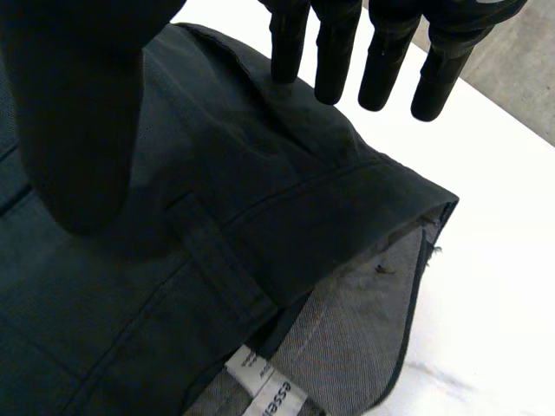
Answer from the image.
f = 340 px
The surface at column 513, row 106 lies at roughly 540mm from the camera.
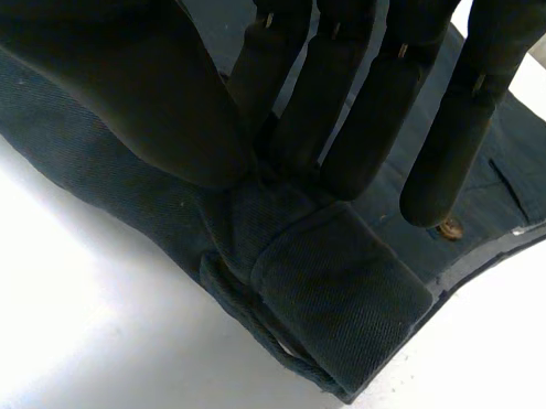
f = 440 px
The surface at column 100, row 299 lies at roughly 161mm from the camera.
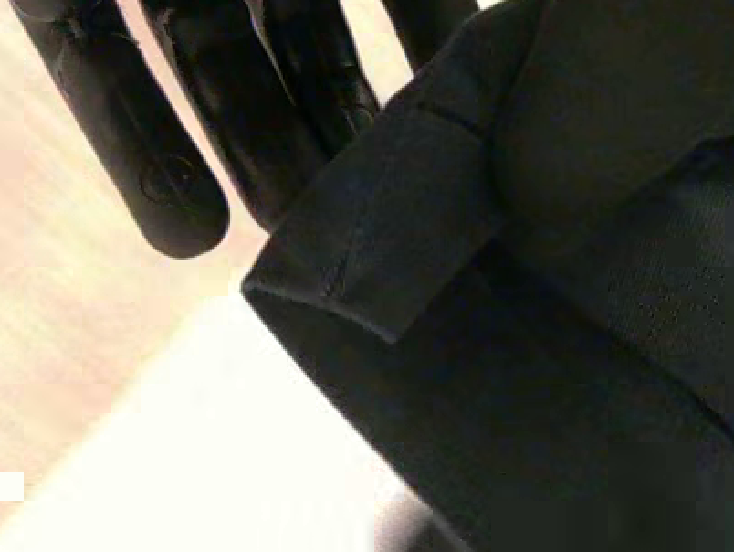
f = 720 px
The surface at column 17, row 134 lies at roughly 566mm from the camera.
